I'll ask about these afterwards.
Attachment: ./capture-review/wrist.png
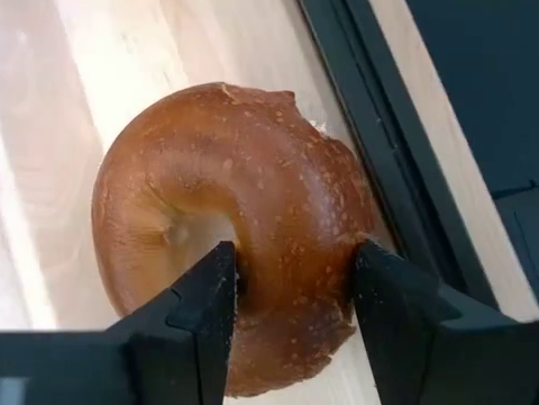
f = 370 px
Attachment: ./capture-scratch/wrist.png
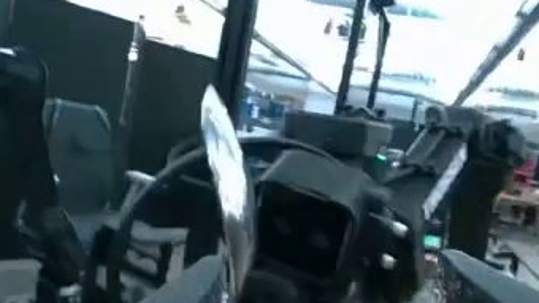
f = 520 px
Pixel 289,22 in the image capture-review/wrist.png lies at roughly 15.1 cm from the camera.
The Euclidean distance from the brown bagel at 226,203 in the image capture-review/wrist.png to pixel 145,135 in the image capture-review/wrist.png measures 3.6 cm.
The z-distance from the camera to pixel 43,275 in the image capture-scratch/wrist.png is 86.5 cm.
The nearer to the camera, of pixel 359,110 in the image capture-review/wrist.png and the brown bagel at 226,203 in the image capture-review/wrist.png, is the brown bagel at 226,203 in the image capture-review/wrist.png.
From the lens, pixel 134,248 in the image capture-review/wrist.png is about 11.5 cm away.
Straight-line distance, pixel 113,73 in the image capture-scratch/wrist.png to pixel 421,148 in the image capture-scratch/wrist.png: 284.9 cm.
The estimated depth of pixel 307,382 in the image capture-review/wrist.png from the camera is 14.1 cm.
